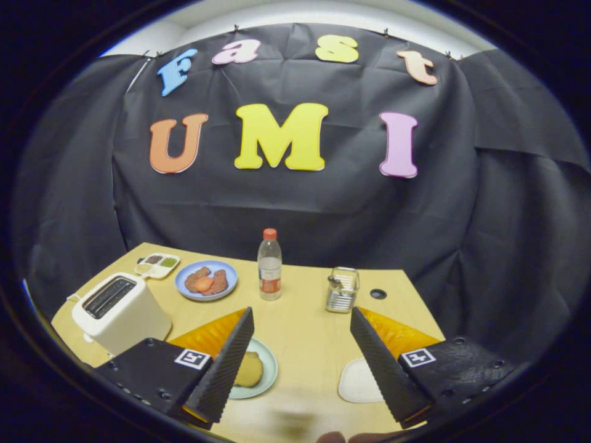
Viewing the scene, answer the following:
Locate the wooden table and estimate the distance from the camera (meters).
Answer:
[304, 345], 0.360 meters

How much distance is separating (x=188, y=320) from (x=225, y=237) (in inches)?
20.01

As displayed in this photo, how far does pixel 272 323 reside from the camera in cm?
42.6

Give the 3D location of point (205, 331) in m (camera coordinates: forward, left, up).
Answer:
(0.098, 0.059, -0.080)

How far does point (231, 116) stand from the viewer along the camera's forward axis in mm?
686

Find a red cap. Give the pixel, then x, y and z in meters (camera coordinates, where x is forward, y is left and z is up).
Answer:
[270,235], at (0.468, 0.059, -0.037)

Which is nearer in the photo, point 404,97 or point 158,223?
point 404,97

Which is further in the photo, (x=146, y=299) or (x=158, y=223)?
(x=158, y=223)

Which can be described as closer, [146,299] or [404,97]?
[146,299]

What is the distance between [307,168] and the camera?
0.748 metres

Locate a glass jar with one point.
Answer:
[342, 288]

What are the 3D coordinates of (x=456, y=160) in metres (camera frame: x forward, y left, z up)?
(0.612, -0.702, 0.314)

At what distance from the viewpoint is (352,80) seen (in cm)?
58.9

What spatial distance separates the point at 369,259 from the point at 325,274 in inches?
11.81

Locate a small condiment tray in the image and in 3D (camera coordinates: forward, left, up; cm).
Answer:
(156, 266), at (58.4, 51.9, -18.5)

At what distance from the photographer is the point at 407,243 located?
798 mm

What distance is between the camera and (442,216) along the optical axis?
714 millimetres

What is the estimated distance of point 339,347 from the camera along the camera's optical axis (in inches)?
13.80

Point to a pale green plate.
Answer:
(268,370)

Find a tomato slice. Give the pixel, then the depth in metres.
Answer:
[205, 280], 0.541 metres

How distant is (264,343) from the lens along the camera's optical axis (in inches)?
14.14

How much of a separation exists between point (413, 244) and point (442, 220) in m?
0.195

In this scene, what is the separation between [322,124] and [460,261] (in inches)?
37.78
